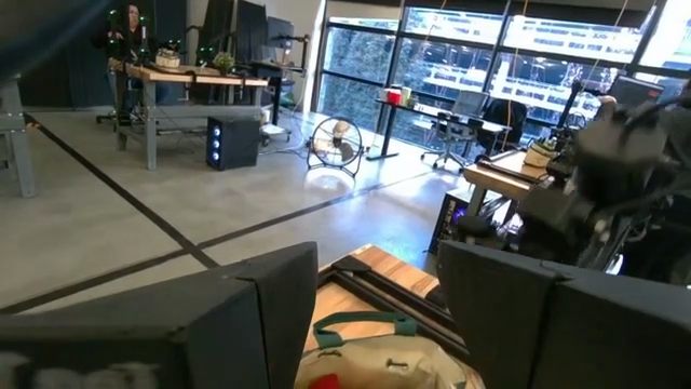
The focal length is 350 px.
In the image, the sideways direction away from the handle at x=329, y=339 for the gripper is right.
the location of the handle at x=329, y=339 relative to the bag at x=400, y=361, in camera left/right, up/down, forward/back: 75 mm left, 24 mm up and 3 mm back
